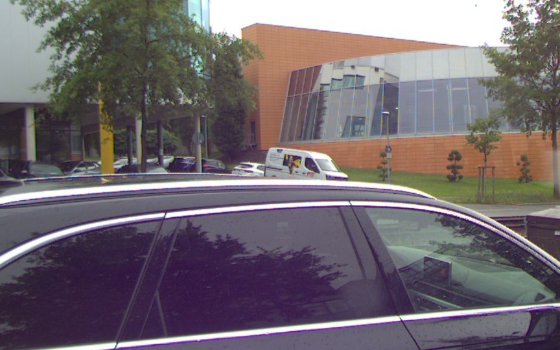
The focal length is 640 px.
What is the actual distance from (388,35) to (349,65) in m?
17.1

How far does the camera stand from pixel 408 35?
74.6 metres

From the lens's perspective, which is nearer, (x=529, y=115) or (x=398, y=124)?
(x=529, y=115)

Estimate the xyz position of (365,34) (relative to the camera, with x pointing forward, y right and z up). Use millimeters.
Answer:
(70878, 9620, 15132)

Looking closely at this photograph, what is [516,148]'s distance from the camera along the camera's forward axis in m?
51.7

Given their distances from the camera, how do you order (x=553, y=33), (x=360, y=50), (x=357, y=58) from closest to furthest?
(x=553, y=33) < (x=357, y=58) < (x=360, y=50)

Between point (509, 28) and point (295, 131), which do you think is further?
point (295, 131)

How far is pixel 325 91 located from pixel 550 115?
26.0 m

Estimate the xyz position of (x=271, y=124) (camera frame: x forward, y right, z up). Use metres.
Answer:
(64.14, -0.70, 4.91)

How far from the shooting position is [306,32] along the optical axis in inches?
2613

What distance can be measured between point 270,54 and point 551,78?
32810 mm

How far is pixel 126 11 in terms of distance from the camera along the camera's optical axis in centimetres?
2299

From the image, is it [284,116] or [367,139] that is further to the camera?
[284,116]

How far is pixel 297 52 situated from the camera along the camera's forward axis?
6585 cm

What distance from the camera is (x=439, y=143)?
52.5 m

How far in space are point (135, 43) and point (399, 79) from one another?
3623cm

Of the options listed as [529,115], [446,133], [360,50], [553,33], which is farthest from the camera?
[360,50]

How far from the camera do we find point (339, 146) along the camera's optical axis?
2231 inches

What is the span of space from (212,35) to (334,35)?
44.7 m

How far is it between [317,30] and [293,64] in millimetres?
4864

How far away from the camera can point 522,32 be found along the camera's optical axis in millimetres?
38712

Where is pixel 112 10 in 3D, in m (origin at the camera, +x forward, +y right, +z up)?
(26.35, -6.79, 6.45)

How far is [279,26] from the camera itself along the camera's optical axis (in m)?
64.4
